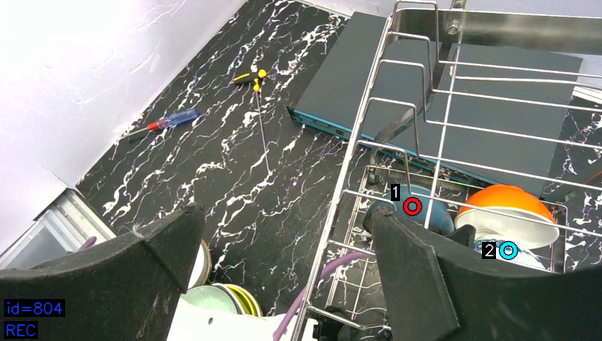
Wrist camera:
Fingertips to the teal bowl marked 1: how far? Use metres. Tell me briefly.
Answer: The gap from the gripper tips to the teal bowl marked 1 is around 0.287 m.
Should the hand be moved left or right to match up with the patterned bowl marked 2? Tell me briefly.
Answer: To bring the tool in line with the patterned bowl marked 2, nudge it right.
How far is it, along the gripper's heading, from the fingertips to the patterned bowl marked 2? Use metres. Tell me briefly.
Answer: The approach depth from the fingertips to the patterned bowl marked 2 is about 0.077 m.
